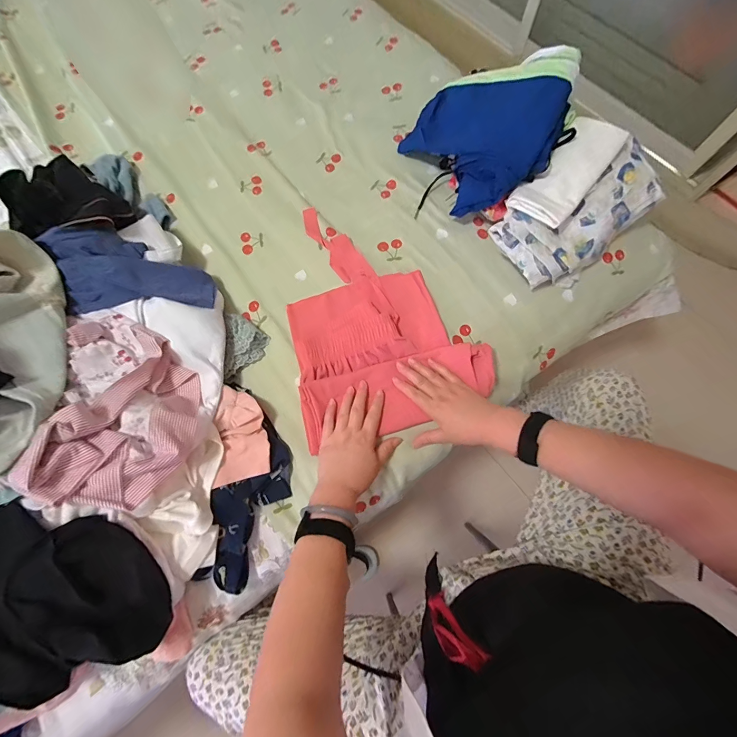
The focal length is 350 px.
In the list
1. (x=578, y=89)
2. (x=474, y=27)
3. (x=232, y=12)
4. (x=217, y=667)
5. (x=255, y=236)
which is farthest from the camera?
(x=474, y=27)

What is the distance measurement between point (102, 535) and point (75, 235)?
40.0cm

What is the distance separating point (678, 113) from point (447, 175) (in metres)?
0.957

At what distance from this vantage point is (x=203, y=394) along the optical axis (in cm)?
50.7

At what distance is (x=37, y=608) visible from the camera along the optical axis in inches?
14.27

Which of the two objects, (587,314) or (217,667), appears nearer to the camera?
(217,667)

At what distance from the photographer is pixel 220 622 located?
485 millimetres

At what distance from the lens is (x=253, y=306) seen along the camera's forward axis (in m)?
0.589

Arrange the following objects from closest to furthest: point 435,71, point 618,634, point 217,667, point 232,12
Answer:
point 618,634 → point 217,667 → point 435,71 → point 232,12

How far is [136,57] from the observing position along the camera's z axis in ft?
2.636

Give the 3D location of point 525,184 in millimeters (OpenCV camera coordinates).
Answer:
(265, -309, 581)

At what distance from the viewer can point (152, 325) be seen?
0.498m

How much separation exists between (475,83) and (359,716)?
100.9 cm

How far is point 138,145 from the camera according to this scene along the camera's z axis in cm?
71.3

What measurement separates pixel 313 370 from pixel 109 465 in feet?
0.892

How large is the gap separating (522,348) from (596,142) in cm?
37.0

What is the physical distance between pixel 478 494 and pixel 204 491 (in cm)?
78.4

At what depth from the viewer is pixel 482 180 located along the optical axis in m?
0.561

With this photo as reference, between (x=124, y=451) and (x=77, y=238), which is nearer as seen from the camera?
(x=124, y=451)

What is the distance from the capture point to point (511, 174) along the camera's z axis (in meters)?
0.552

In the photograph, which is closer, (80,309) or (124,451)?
(124,451)

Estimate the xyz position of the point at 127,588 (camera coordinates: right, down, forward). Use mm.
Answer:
(-275, 251, 394)

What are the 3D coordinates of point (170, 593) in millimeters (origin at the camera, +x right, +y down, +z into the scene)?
(-240, 272, 417)
